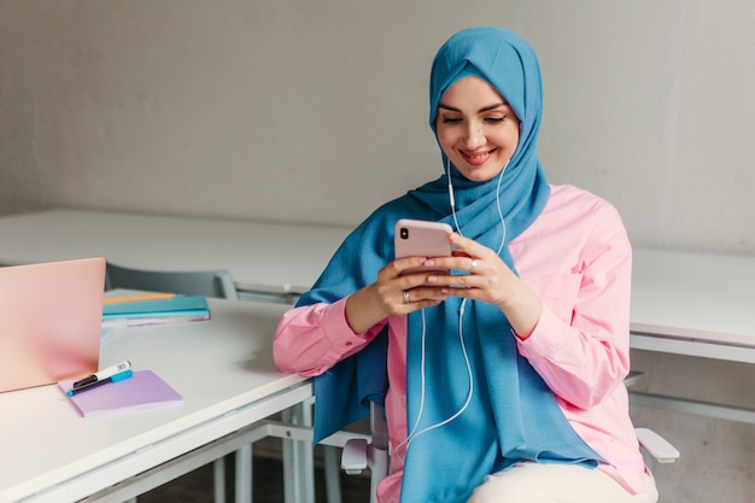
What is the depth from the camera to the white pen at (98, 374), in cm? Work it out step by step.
Edge pixels: (72, 387), (131, 363)
Real span across the view ≈ 10.5 cm
Apparent span = √((131 - 72)² + (387 - 363)²) = 64 px
Focal length ≈ 960 px
Depth = focal length · real span / apparent span = 960 · 10.5 / 64 = 157.5 cm
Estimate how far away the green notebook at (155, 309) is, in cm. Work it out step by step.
Edge pixels: (102, 313), (209, 309)
Real span across the view ≈ 22.5 cm
Apparent span = √((209 - 102)² + (313 - 309)²) = 107 px
Depth = focal length · real span / apparent span = 960 · 22.5 / 107 = 201.9 cm
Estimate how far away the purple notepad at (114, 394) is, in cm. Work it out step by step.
Edge pixels: (58, 384), (181, 400)
Real span across the view ≈ 19.6 cm
Apparent span = √((181 - 58)² + (400 - 384)²) = 124 px
Depth = focal length · real span / apparent span = 960 · 19.6 / 124 = 151.7 cm
